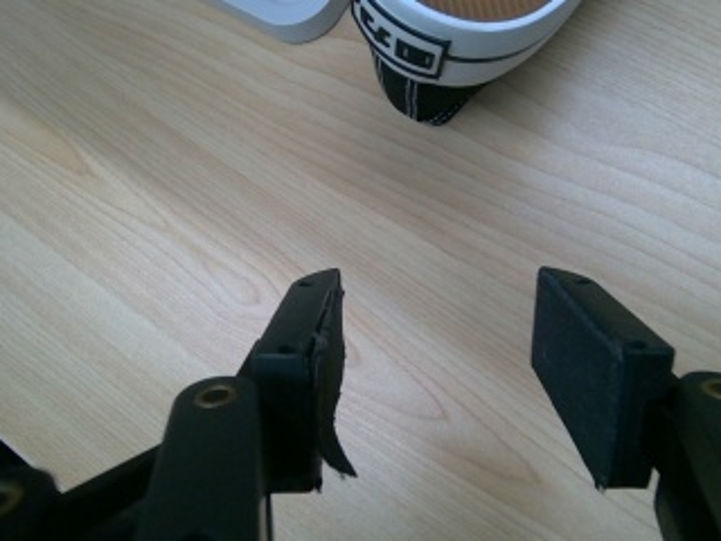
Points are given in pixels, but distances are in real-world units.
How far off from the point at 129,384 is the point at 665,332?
0.216 metres

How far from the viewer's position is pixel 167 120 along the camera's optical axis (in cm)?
22.9

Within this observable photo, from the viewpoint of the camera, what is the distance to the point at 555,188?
183mm

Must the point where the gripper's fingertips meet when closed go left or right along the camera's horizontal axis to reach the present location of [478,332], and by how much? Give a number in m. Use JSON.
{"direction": "right", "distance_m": 0.028}

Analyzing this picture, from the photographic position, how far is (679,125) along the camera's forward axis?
0.571 feet

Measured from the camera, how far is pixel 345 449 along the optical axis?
0.190m

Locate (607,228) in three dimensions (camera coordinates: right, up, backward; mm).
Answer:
(92, 16, -176)

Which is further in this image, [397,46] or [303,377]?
[397,46]

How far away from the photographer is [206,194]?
0.220 metres

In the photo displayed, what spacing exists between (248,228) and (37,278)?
106 millimetres

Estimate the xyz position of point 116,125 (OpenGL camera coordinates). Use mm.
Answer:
(-113, 68, -236)

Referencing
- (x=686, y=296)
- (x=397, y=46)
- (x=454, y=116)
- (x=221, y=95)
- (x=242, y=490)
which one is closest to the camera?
(x=242, y=490)

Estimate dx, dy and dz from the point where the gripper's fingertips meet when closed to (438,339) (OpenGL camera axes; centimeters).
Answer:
(1.3, -2.0, -7.5)

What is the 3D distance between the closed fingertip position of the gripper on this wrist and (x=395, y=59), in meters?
0.075

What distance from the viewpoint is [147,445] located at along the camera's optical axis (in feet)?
0.695

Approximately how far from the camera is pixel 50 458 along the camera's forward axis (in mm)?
223

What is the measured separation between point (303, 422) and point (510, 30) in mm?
108

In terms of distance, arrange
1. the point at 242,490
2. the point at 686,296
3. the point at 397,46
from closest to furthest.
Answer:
1. the point at 242,490
2. the point at 397,46
3. the point at 686,296

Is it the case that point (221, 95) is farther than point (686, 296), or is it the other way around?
point (221, 95)

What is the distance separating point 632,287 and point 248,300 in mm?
150

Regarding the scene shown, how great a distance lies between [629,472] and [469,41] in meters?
0.106

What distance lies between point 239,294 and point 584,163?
148mm

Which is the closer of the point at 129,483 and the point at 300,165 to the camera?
the point at 129,483

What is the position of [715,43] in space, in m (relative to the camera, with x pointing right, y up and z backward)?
(0.134, 0.086, -0.174)

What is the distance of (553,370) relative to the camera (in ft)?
0.300

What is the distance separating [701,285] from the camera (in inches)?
6.53

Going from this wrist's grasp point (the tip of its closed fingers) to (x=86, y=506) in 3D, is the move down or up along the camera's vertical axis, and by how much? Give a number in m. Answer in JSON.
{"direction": "down", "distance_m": 0.022}
